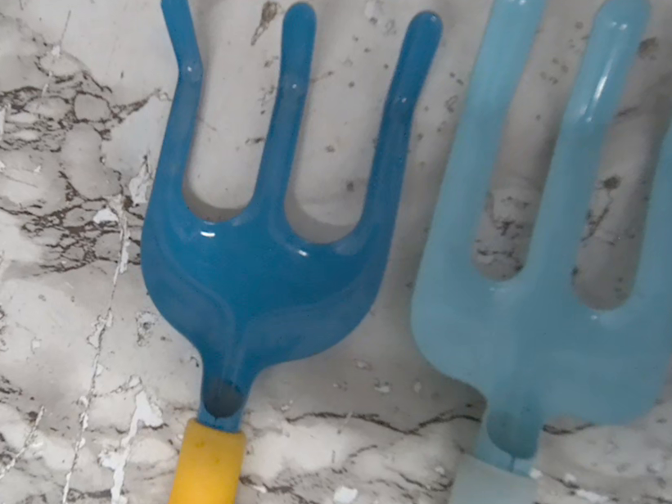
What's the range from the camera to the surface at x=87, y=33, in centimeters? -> 16.7 centimeters
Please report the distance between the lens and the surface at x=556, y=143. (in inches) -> 7.2 inches
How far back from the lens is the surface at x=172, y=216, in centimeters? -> 16.2 centimeters
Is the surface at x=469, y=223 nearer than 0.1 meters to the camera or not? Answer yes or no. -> no
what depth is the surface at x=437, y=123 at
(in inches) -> 7.1 inches
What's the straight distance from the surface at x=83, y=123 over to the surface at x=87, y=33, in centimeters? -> 2.8 centimeters
